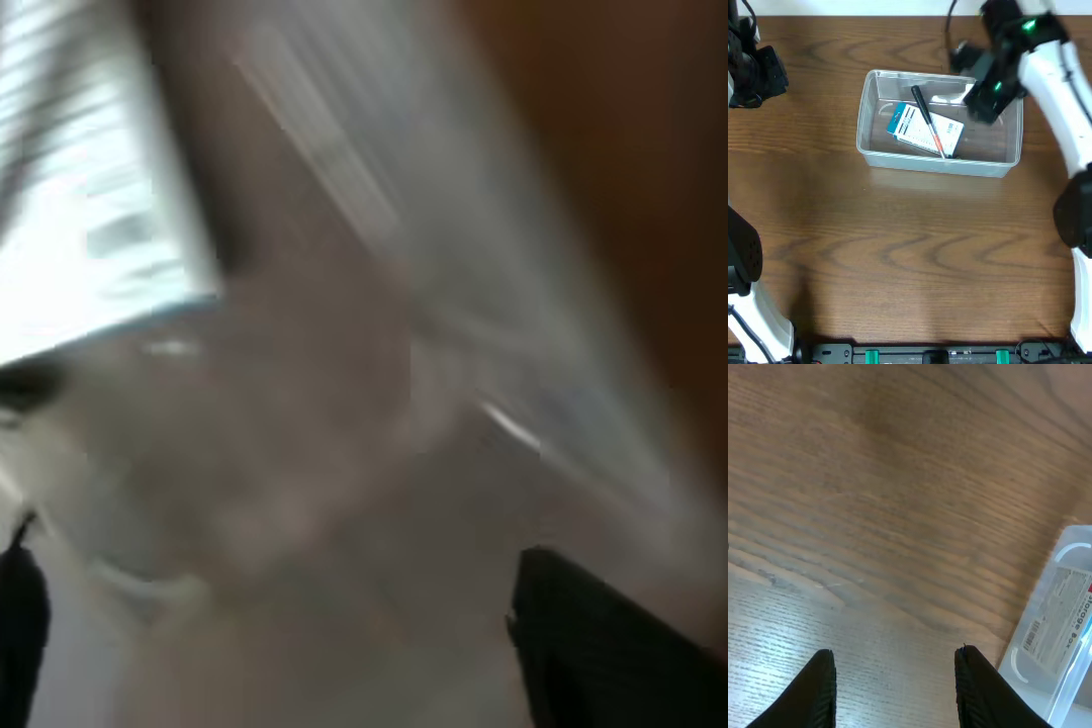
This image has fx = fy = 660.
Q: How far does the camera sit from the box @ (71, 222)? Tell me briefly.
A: Maybe 0.182 m.
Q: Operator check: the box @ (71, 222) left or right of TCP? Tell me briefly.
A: Left, I think.
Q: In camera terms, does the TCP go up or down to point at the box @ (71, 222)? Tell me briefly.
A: It's up.
